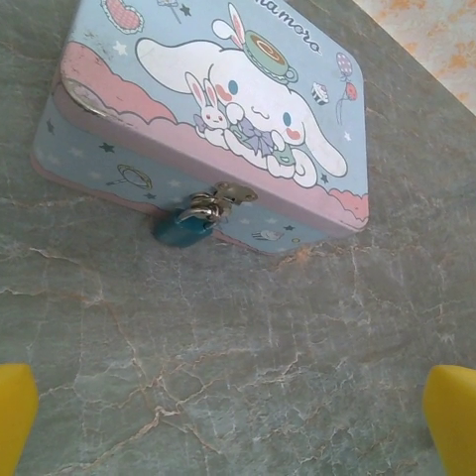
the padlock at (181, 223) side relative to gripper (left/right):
left
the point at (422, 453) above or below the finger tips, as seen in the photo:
below
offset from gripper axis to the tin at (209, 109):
left 0.4 in; up 1.9 in
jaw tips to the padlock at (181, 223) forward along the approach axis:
4.8 in
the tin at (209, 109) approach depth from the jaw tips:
4.3 in
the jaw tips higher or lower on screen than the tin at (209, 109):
lower
